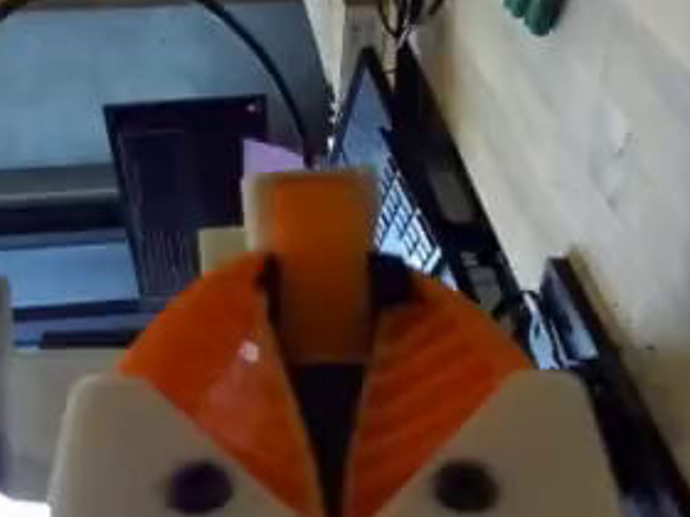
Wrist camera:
- depth at the spot at (x=649, y=257) (mm): 428
- further back: the spot at (x=23, y=382) or the spot at (x=683, y=264): spot at (x=683, y=264)
- the spot at (x=365, y=124) depth (mm): 868
- the spot at (x=33, y=190) depth (mm): 3576
- distance camera to the spot at (x=124, y=40) (mm): 3617
